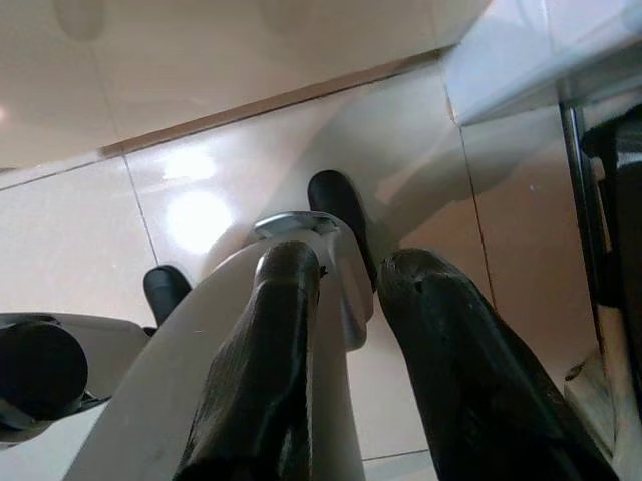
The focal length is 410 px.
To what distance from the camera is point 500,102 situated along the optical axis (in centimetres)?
45.4

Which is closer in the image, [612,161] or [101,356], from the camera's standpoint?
[101,356]

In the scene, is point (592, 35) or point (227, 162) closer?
point (592, 35)

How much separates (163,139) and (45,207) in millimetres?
237

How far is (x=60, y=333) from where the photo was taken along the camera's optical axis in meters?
0.354

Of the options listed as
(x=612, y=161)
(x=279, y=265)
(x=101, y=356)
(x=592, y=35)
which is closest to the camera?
(x=279, y=265)

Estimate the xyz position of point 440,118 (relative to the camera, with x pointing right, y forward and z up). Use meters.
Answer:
(0.172, 0.584, 0.169)

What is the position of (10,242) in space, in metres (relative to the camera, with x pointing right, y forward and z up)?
(-0.519, 0.676, -0.010)

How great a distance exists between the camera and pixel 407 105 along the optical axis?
58.3cm

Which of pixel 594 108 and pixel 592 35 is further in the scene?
pixel 594 108

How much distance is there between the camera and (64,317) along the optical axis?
0.378m

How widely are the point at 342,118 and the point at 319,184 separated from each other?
0.102 metres

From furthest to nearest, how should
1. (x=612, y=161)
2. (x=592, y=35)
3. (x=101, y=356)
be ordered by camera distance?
(x=612, y=161) > (x=101, y=356) > (x=592, y=35)

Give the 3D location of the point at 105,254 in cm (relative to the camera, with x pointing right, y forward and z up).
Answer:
(-35.1, 66.1, -3.0)

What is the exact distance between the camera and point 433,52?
560 mm

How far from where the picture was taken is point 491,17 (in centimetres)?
40.7

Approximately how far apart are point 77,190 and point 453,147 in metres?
0.595

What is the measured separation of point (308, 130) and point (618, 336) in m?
0.524

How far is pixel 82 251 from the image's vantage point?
664 millimetres

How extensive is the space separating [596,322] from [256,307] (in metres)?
0.683

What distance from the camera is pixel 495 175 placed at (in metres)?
0.591

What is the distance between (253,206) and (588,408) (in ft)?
1.910

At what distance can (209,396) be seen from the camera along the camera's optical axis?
0.202 ft
